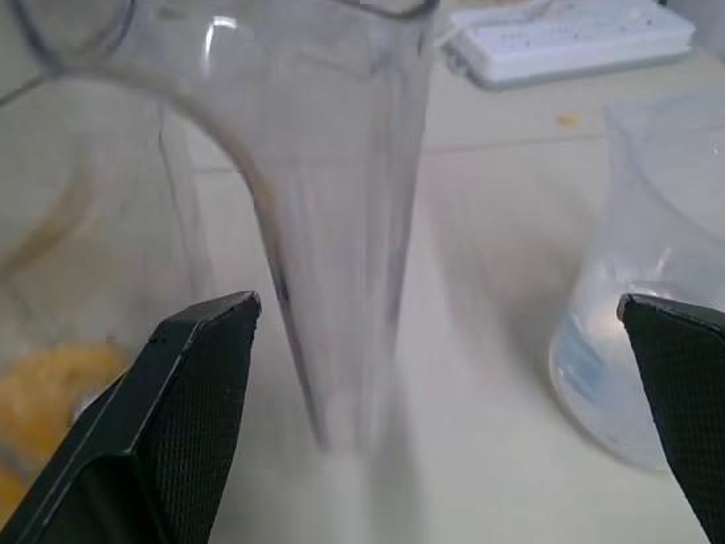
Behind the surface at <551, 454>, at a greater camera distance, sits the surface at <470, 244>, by 7 centimetres.
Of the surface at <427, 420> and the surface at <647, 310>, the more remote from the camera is the surface at <427, 420>.
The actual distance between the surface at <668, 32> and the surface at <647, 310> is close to 43 centimetres.
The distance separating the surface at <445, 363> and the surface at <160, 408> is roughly 17 centimetres.
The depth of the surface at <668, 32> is 42 centimetres.
